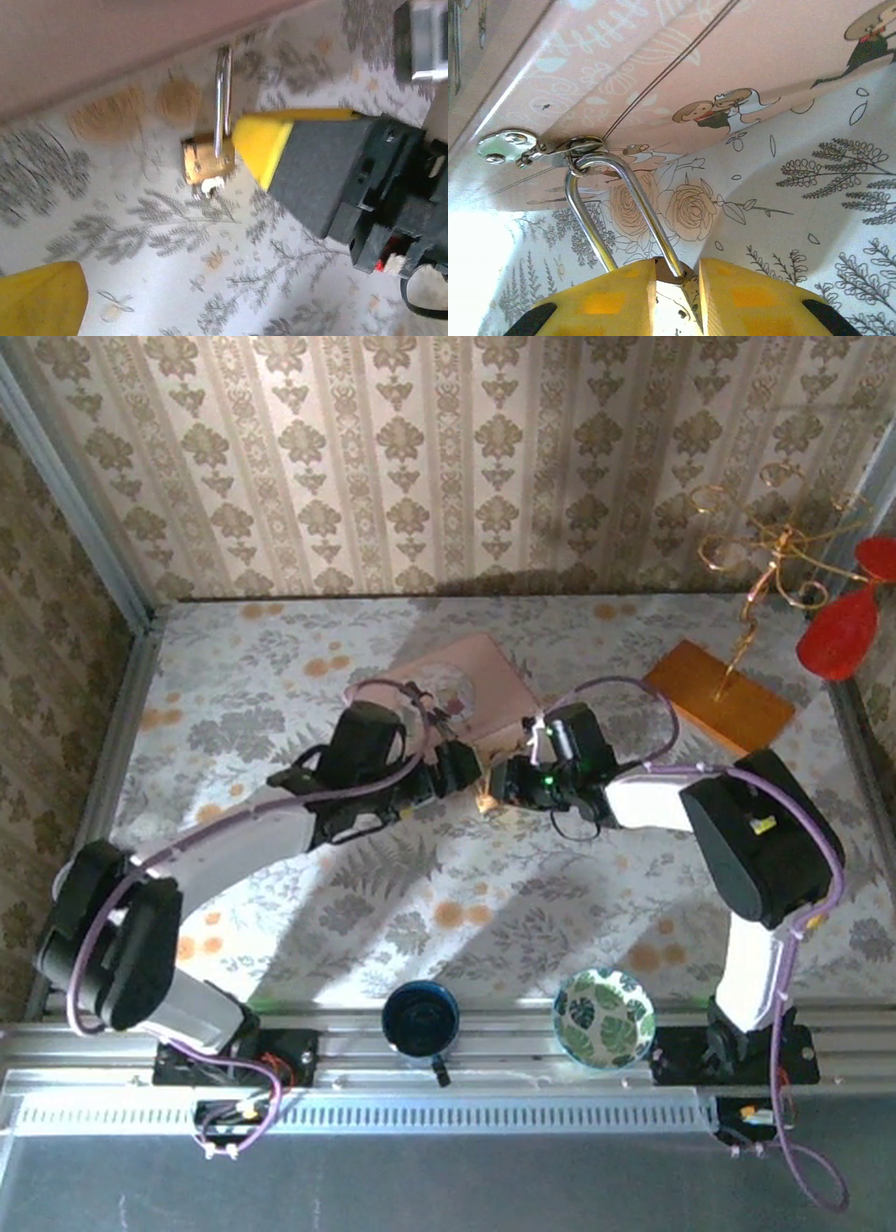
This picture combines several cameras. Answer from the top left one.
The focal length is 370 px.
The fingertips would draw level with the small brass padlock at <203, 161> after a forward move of 11.0 centimetres.
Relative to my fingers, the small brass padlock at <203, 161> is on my left.
